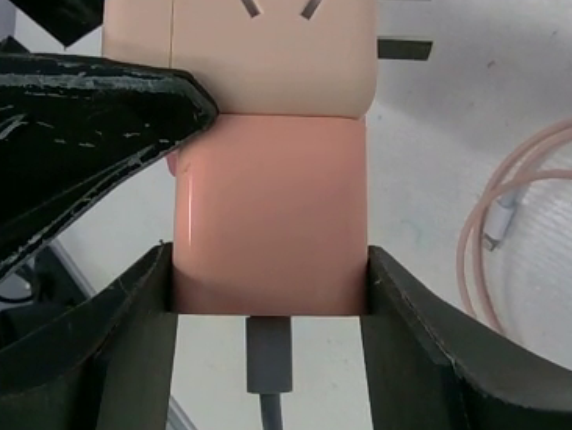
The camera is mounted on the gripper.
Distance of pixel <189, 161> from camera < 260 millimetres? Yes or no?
Yes
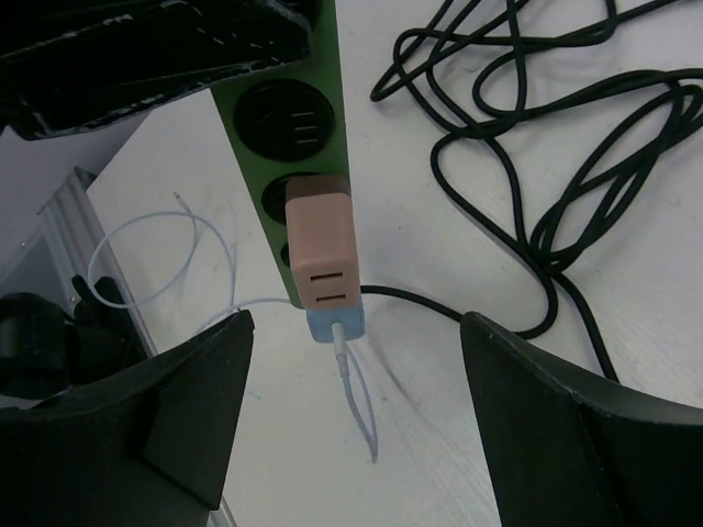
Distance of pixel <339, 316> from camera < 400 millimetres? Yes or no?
Yes
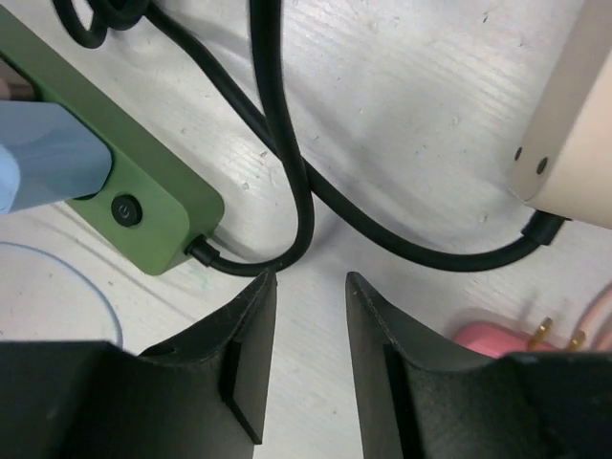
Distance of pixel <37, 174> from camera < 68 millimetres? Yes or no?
No
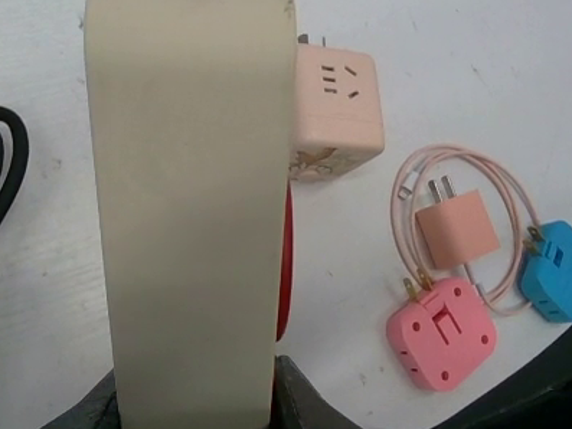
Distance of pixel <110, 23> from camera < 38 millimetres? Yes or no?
No
